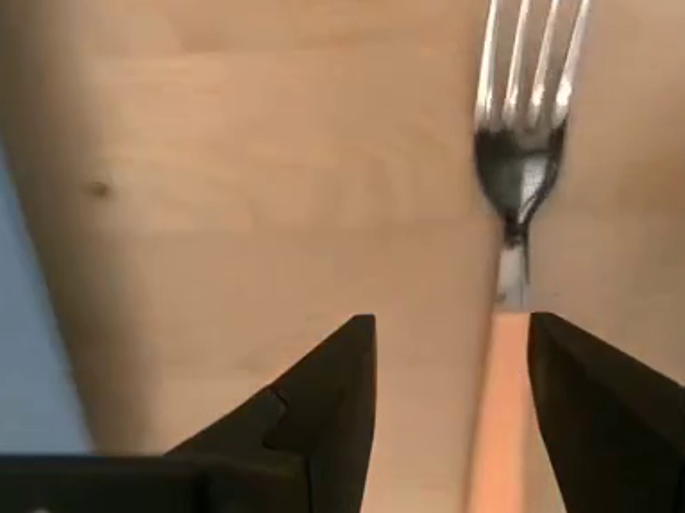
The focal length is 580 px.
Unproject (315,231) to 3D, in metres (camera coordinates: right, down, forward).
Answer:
(-0.007, -0.007, 0.165)

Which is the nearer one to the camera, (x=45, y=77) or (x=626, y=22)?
(x=626, y=22)

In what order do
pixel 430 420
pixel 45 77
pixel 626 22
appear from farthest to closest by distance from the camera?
pixel 430 420, pixel 45 77, pixel 626 22

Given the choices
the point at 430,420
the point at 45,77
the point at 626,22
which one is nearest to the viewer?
the point at 626,22

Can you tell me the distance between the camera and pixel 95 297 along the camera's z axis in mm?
181

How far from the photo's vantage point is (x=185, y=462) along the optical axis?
0.036 meters

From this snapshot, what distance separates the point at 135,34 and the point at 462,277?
0.355 ft

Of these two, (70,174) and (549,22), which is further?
(70,174)

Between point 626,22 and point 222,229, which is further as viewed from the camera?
point 222,229

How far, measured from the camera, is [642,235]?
15.3 cm

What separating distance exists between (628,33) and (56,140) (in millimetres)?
152

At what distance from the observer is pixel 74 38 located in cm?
15.1

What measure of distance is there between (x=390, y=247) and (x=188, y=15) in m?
0.080

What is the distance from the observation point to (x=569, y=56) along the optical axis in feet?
0.452

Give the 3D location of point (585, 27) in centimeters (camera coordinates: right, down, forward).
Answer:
(6.0, -5.6, 13.5)

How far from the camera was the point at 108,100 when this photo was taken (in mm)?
156

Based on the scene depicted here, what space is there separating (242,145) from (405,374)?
0.276ft

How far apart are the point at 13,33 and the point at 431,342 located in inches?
5.51

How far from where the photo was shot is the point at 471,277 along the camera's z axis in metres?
0.165

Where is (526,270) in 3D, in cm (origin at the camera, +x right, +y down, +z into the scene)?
(5.2, 0.4, 16.0)

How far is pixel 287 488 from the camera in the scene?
0.173 ft

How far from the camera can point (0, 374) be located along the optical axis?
0.193 metres

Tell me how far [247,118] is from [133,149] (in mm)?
33
